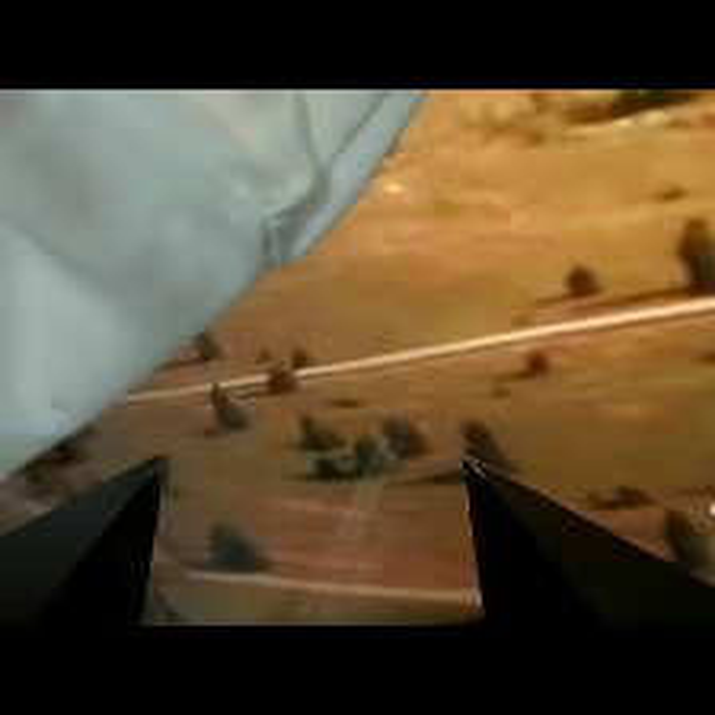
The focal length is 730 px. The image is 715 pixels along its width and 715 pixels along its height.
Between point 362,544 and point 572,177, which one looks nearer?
point 572,177

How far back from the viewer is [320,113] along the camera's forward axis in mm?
176

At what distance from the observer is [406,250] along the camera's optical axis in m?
0.18

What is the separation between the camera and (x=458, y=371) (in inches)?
7.61

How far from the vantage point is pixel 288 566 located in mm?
242

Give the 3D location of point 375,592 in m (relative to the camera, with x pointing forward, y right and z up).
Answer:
(0.234, 0.021, -0.064)

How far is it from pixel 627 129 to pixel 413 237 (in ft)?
0.17

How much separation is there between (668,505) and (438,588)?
7.1 cm

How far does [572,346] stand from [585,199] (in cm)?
3.6

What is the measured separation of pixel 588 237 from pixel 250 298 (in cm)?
9.0

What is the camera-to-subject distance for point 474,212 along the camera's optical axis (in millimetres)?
176

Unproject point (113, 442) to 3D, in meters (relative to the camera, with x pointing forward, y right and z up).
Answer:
(0.247, -0.067, -0.017)

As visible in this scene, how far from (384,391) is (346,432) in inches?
0.74

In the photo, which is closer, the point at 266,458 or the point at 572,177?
the point at 572,177

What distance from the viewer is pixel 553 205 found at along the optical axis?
16.9 centimetres

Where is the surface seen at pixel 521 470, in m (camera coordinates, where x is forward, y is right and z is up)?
(0.198, 0.057, -0.021)

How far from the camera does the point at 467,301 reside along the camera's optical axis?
185 millimetres

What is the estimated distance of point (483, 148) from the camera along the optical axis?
0.17 metres

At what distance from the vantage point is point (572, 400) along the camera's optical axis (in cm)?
18.6
